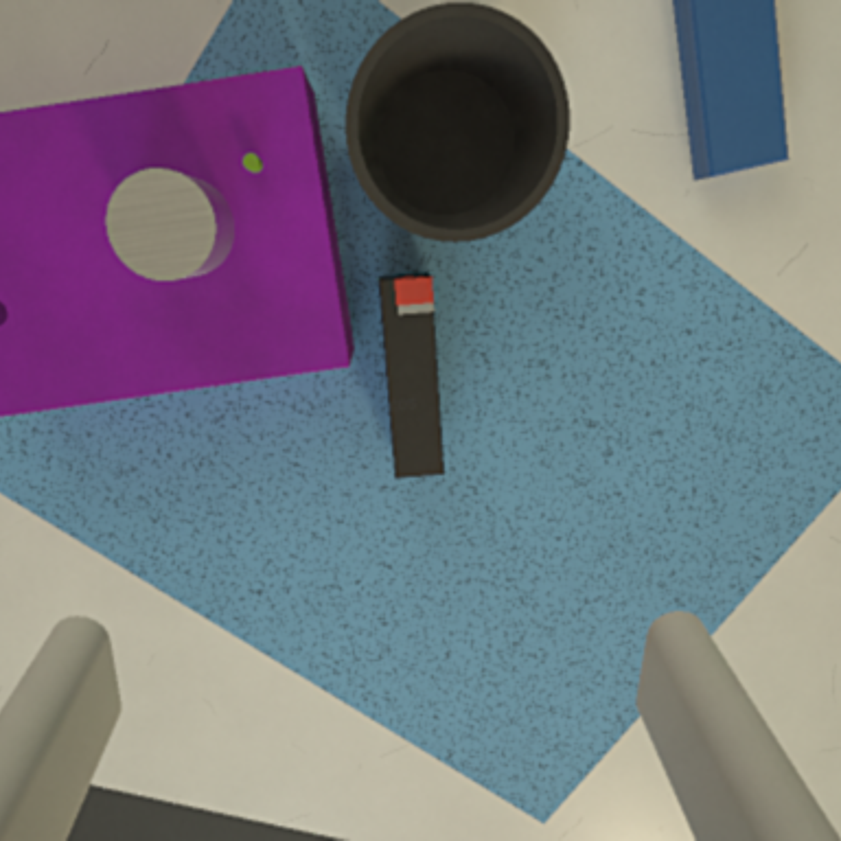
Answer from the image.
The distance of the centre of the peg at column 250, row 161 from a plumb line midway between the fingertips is 11.4 centimetres.
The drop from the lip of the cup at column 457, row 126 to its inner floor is 5.5 centimetres.
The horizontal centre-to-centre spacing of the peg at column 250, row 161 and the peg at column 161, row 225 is 3.8 centimetres.
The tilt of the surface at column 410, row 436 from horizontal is 0 degrees.
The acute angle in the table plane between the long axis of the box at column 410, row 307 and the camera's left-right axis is 86 degrees.
